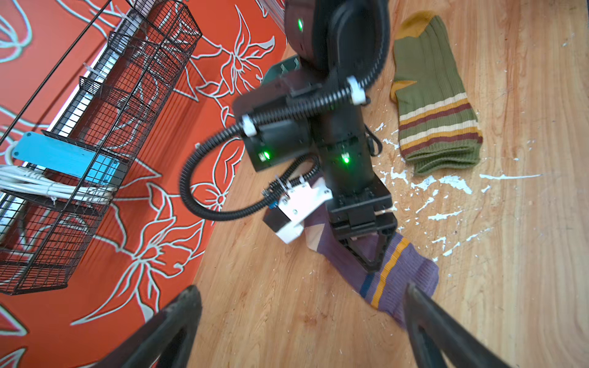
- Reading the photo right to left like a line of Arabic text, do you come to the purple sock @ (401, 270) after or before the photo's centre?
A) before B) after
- A) before
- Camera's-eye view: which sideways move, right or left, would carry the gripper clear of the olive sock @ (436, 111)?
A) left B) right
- A) left
